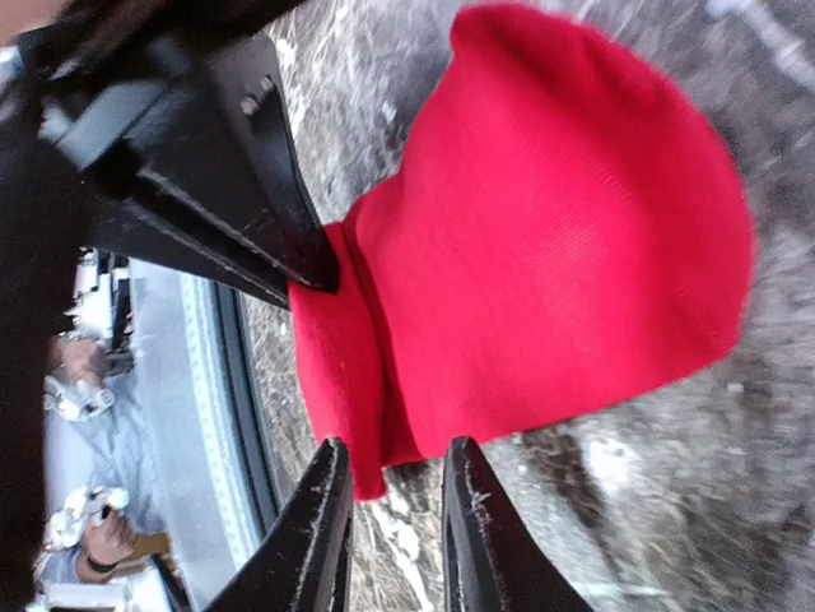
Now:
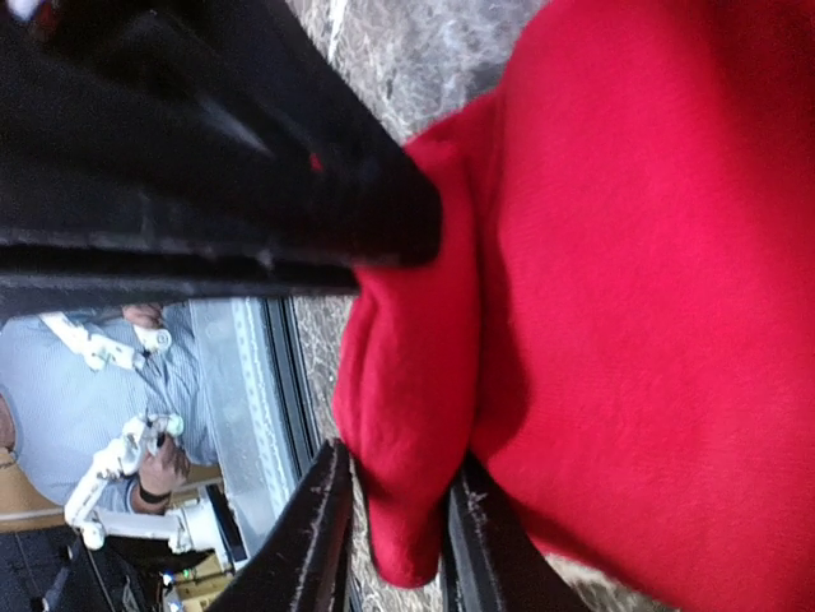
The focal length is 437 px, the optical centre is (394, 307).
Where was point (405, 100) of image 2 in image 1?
[339, 197]
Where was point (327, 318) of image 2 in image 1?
[281, 354]
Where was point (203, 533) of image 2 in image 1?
[149, 601]
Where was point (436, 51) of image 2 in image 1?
[359, 166]
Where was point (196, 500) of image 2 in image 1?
[142, 568]
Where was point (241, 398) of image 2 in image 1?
[197, 446]
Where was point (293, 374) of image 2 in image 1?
[250, 409]
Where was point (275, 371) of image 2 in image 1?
[233, 412]
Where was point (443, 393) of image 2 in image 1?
[362, 371]
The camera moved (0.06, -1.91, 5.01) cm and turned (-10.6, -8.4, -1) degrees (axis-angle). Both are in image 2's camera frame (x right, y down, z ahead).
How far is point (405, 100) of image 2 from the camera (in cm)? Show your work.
Same point in image 1: (339, 197)
Lens distortion: too large to triangulate
Depth by eye ≈ 9.2 cm
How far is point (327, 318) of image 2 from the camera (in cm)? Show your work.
Same point in image 1: (281, 354)
Lens distortion: small
Without the rotation = (281, 354) rotated by (10.6, 8.4, 1) degrees = (348, 271)
Disparity in y = 271 - 318 = -47 px
Pixels from centre = 271 - 307 = -36 px
Depth = (focal length · move down - pixels from centre · move ahead) / disparity = (437 · (-1.91) - (-36) · 5.01) / (-47) = (-834.67 - (-180.36)) / (-47) = -654.31 / (-47) = 13.9 cm
